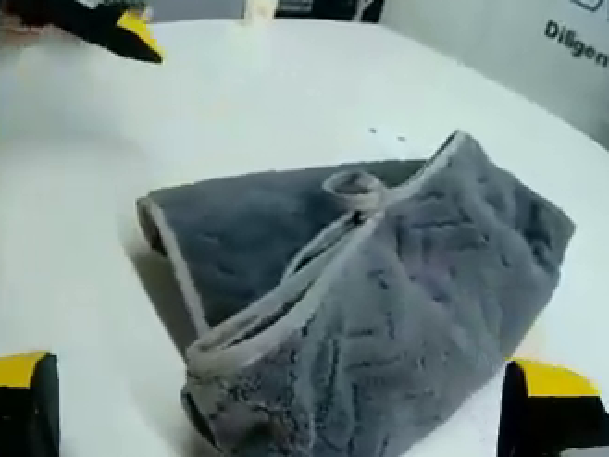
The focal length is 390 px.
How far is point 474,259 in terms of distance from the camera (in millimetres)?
200

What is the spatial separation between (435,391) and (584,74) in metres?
2.532

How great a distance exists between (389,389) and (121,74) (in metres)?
0.452

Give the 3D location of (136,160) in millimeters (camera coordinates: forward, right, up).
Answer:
(297, -138, 55)

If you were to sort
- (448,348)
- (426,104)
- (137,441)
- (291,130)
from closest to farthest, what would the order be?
(137,441)
(448,348)
(291,130)
(426,104)

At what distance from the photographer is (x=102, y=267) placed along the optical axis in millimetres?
212

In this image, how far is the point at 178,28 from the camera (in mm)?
610

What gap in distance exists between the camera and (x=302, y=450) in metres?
0.115

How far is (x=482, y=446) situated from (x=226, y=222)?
0.189m

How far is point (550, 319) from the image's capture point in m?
0.259

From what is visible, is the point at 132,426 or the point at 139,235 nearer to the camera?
the point at 132,426

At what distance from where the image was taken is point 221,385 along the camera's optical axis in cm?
11.1

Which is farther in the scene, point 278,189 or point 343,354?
point 278,189

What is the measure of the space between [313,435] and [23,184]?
270 millimetres

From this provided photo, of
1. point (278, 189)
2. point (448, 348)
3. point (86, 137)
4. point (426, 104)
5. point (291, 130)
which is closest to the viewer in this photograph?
point (448, 348)

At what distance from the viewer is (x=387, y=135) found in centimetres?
42.6

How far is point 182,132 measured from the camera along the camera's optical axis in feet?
1.130

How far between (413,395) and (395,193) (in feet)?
0.347

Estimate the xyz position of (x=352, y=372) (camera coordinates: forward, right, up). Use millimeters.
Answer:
(145, 19, -57)

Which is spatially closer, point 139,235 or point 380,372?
point 380,372

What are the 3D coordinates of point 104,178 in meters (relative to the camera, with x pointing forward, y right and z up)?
(0.272, -0.153, 0.036)

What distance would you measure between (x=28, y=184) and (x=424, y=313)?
284 millimetres

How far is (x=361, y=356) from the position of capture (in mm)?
151
